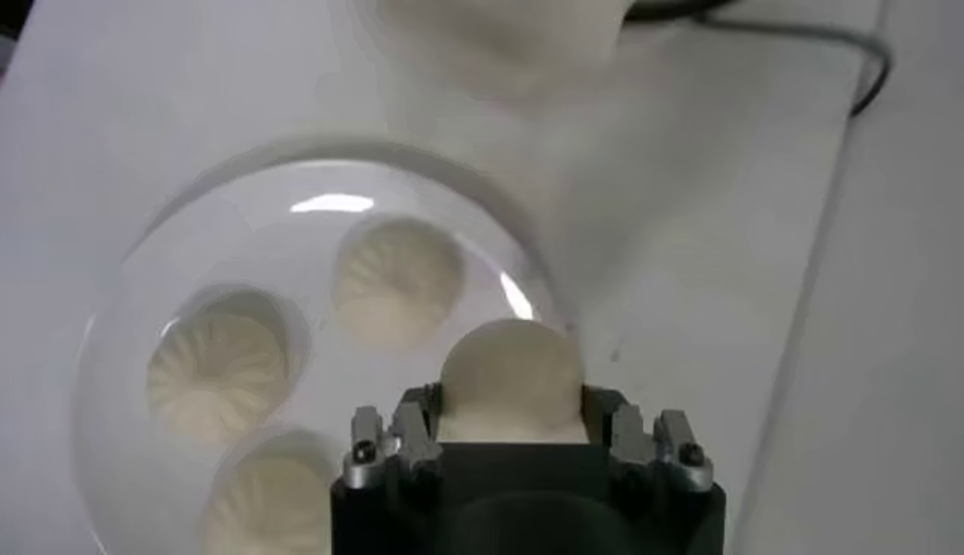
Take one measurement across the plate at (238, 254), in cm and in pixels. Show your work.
True size ≈ 31.8 cm
Edge pixels: (73, 450), (474, 205)
Size in pixels = √((474 − 73)² + (450 − 205)²) = 470 px
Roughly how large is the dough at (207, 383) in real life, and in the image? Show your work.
True size ≈ 9.1 cm
Edge pixels: (167, 424), (264, 327)
Size in pixels = √((264 − 167)² + (424 − 327)²) = 137 px
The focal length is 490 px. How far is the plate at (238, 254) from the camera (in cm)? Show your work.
Distance from the camera = focal length × true size / size in pixels = 490 × 31.8 / 470 = 33.2 cm
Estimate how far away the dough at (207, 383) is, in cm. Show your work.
Distance from the camera = focal length × true size / size in pixels = 490 × 9.1 / 137 = 32.5 cm
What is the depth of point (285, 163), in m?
0.359
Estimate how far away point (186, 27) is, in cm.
34.6
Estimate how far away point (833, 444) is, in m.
0.438
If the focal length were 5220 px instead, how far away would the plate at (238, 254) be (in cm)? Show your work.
Distance from the camera = focal length × true size / size in pixels = 5220 × 31.8 / 470 = 353.2 cm
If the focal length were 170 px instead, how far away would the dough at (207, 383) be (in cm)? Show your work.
Distance from the camera = focal length × true size / size in pixels = 170 × 9.1 / 137 = 11.3 cm
